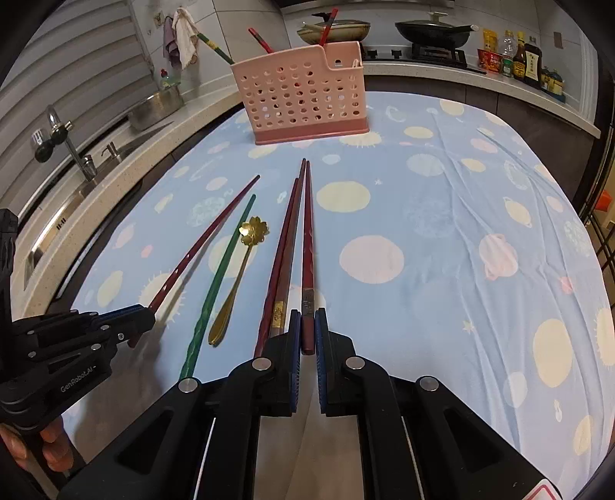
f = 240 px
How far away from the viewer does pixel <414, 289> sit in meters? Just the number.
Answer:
0.152
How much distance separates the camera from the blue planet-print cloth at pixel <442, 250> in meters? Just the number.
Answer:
0.166
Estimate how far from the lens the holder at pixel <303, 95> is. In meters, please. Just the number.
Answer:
0.277
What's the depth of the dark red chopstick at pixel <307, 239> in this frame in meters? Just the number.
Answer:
0.192
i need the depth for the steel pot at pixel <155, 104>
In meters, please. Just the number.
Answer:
0.603
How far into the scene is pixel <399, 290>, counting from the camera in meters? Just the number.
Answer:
0.154
